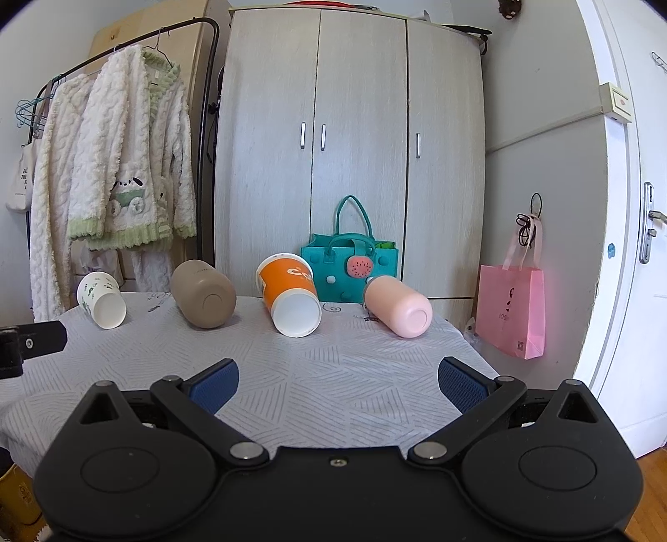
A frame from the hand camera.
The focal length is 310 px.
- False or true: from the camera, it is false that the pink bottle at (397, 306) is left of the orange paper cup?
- true
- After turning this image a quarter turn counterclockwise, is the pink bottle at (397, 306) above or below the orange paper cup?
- above
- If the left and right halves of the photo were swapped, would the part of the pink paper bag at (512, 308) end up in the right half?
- no
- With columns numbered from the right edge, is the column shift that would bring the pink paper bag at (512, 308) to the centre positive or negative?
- positive
